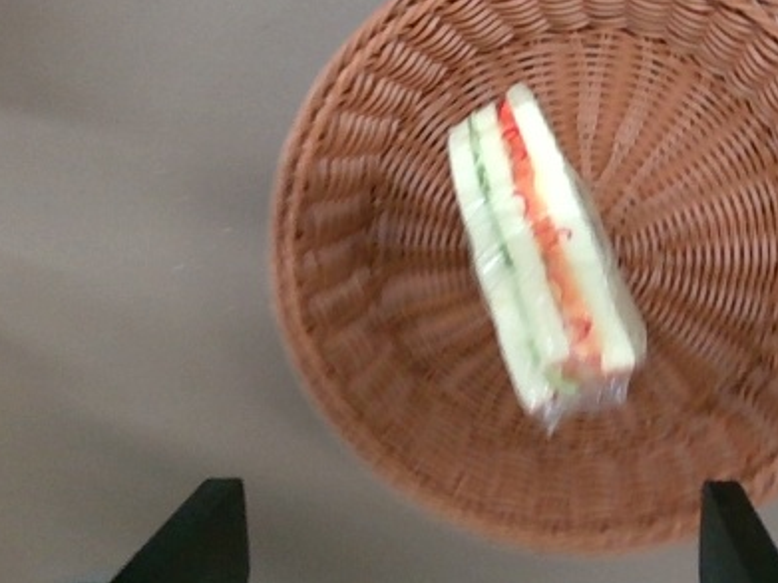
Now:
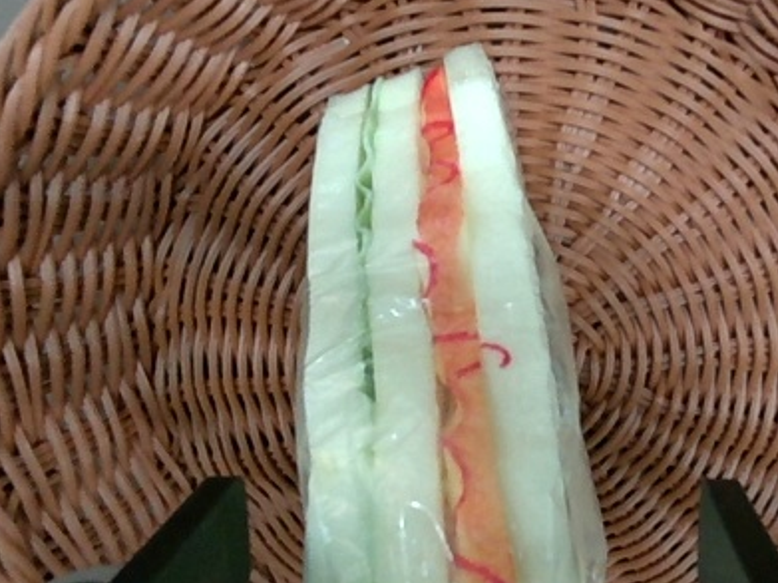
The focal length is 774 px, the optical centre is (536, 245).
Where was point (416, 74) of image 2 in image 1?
[492, 106]
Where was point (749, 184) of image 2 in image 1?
[691, 122]
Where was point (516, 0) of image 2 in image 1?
[536, 51]
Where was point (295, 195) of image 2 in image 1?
[438, 187]
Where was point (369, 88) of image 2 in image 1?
[468, 119]
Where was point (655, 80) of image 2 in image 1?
[624, 77]
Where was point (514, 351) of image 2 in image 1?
[572, 229]
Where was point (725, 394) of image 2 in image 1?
[707, 246]
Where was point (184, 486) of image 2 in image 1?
[411, 366]
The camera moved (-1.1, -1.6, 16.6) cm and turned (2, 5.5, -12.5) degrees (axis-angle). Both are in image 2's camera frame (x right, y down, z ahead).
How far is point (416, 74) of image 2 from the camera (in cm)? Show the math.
Same point in image 1: (492, 106)
Lens distortion: small
Without the rotation = (492, 106) rotated by (-2, -5.5, 12.5) degrees = (446, 118)
Disparity in y = 118 - 74 = 44 px
Pixels from centre = 118 - 245 = -127 px
Depth = (focal length × move down - pixels from centre × move ahead) / disparity = (774 × (-1.6) - (-127) × 16.6) / 44 = (-1238.4 - (-2108.2)) / 44 = 869.8 / 44 = 19.8 cm
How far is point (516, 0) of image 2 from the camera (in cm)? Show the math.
Same point in image 1: (536, 51)
Lens distortion: small
Without the rotation = (536, 51) rotated by (-2, -5.5, 12.5) degrees = (501, 75)
Disparity in y = 75 - 0 = 75 px
Pixels from centre = 75 - 245 = -170 px
Depth = (focal length × move down - pixels from centre × move ahead) / disparity = (774 × (-1.6) - (-170) × 16.6) / 75 = (-1238.4 - (-2822)) / 75 = 1583.6 / 75 = 21.1 cm
